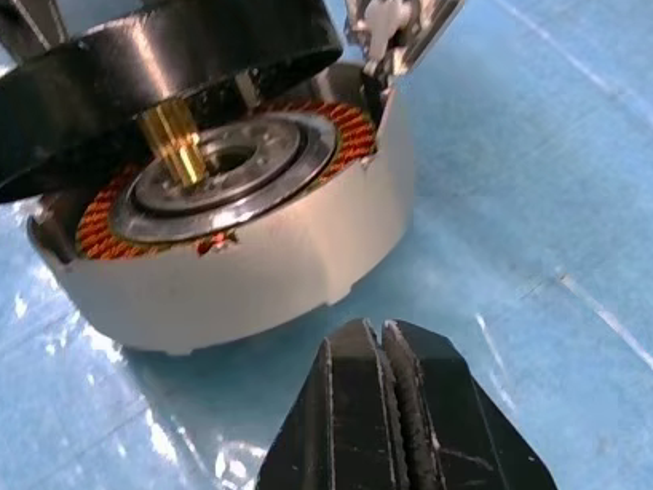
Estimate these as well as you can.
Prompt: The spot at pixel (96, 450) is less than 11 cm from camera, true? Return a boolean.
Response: False

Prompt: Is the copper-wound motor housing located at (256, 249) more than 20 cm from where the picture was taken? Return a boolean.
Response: False

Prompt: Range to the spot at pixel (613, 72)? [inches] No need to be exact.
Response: 9 in

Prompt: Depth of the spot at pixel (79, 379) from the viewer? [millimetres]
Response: 172 mm

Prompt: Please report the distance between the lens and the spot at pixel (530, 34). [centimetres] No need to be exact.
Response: 25 cm

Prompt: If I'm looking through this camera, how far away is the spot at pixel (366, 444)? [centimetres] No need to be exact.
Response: 7 cm

